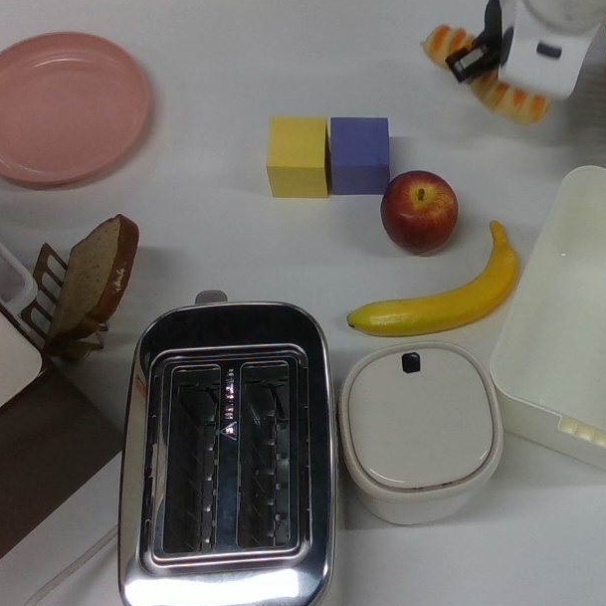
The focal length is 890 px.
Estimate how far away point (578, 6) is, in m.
0.682
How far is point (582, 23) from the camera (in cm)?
71.3
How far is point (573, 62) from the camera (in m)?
0.738
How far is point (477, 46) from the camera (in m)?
0.830
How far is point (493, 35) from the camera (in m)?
0.800
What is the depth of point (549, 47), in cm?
73.0
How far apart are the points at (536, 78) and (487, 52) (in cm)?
10.9
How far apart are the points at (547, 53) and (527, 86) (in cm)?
3.1
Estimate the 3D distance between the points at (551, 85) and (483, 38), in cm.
11.2
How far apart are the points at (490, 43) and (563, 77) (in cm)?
10.3
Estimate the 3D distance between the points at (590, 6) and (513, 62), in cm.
8.0
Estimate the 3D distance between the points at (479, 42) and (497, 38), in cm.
3.1
